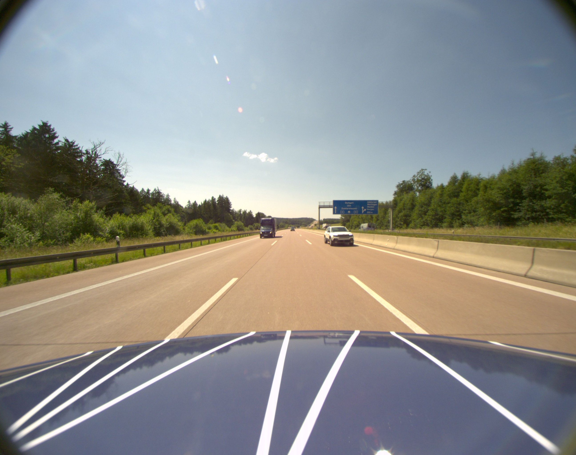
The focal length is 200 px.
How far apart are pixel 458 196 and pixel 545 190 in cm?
1845

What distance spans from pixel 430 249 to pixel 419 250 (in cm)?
71

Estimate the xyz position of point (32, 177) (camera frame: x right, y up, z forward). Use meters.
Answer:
(-47.41, 9.64, 37.36)

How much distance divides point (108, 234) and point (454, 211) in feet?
208

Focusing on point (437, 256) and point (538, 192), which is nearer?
point (437, 256)

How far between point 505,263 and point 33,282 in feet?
51.0

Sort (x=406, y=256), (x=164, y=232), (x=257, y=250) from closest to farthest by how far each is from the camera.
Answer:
1. (x=406, y=256)
2. (x=257, y=250)
3. (x=164, y=232)

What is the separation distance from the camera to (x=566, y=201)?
25.2 m

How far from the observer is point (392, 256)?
10.6m

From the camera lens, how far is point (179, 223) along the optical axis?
49.6 meters

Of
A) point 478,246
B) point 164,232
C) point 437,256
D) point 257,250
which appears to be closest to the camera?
point 478,246

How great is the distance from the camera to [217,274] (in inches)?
298

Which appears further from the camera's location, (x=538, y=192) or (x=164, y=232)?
(x=164, y=232)

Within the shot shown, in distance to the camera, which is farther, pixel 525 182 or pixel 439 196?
pixel 439 196

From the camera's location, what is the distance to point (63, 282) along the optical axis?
699 centimetres

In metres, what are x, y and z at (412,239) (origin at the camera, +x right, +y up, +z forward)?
(6.78, -0.54, 11.15)

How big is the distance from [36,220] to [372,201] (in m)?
61.5

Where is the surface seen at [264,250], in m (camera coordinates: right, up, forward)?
(-1.84, -1.53, 15.05)

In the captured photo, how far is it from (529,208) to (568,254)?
37613mm

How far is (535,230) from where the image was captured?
81.0 ft

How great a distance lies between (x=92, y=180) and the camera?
1669 inches

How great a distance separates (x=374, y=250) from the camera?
13.3 m

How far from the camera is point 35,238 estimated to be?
1759cm
